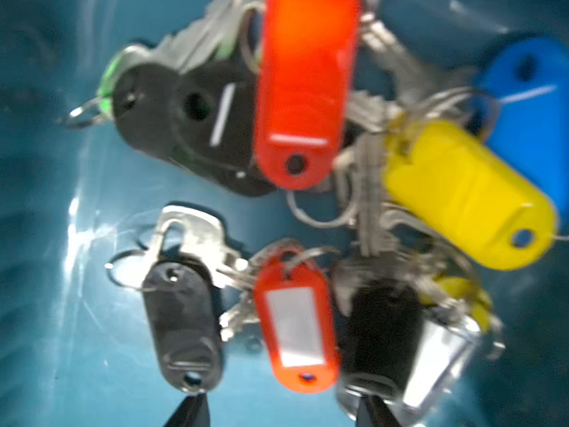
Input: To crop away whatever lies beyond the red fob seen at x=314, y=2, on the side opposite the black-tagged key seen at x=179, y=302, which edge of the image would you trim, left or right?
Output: Right
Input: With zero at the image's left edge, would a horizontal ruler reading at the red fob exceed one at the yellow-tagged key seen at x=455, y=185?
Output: No
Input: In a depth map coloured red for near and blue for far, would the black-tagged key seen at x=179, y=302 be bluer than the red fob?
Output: Yes
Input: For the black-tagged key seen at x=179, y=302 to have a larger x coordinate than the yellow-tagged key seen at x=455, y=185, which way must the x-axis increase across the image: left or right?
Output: Left
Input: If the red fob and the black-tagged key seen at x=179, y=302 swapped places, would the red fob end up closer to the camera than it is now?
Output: No
